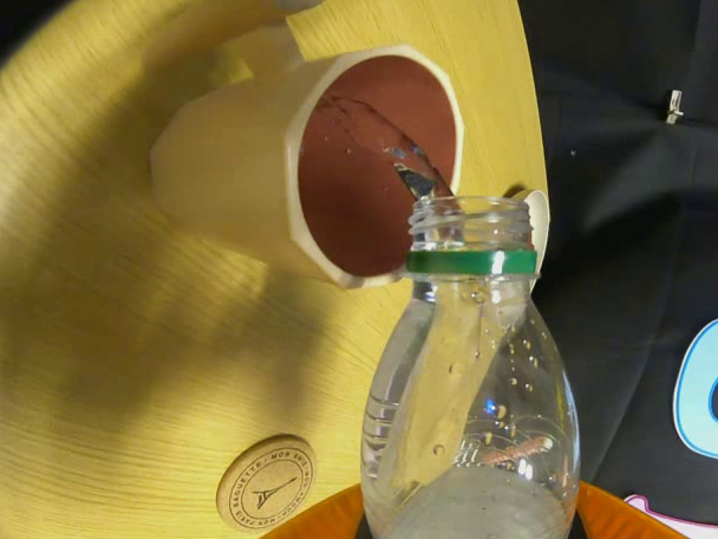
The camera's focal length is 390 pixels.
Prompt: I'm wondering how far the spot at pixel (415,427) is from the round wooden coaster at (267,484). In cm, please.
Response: 28.3 centimetres

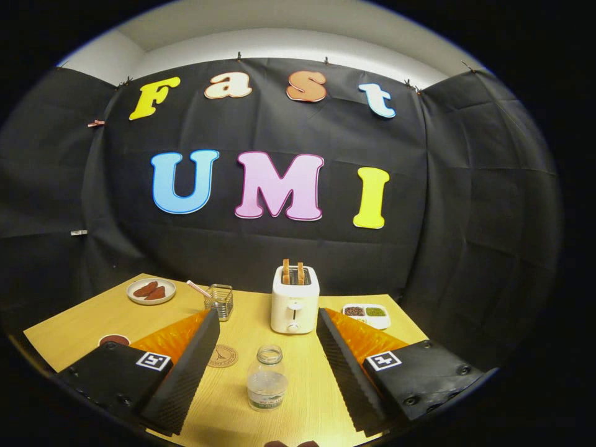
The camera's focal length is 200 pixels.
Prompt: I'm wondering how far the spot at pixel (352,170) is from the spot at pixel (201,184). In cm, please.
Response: 61.5 centimetres

